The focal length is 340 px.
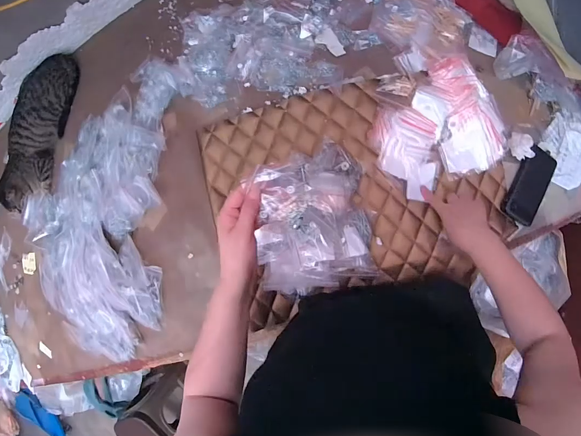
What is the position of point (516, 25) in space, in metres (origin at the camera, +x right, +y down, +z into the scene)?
(0.448, -0.407, 0.486)

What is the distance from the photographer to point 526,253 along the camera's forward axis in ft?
2.439

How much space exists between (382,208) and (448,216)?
135mm

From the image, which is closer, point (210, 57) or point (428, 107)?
point (428, 107)

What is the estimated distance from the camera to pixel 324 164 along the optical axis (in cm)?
57.1

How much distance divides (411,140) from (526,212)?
0.276 m

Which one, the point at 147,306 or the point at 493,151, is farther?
the point at 147,306

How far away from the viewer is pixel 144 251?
0.734 metres

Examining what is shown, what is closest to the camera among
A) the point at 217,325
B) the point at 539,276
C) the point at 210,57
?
the point at 217,325

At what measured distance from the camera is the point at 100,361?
2.569 ft

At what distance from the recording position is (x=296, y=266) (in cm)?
57.6

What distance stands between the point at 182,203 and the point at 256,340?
337 millimetres

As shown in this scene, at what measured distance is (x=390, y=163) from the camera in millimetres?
588

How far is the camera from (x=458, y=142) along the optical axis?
0.557m

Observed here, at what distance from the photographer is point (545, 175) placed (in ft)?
1.681

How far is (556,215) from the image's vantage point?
1.764 feet

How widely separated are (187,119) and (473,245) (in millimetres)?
588

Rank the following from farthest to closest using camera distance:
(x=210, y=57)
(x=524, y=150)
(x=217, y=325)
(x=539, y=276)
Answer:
(x=539, y=276)
(x=210, y=57)
(x=524, y=150)
(x=217, y=325)

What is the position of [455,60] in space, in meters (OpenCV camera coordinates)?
(0.306, -0.307, 0.531)

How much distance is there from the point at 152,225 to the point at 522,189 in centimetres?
79.2

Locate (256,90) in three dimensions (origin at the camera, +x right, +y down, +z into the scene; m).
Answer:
(-0.072, -0.253, 0.630)

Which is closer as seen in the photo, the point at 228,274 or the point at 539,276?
the point at 228,274

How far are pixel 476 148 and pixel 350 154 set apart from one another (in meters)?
0.242
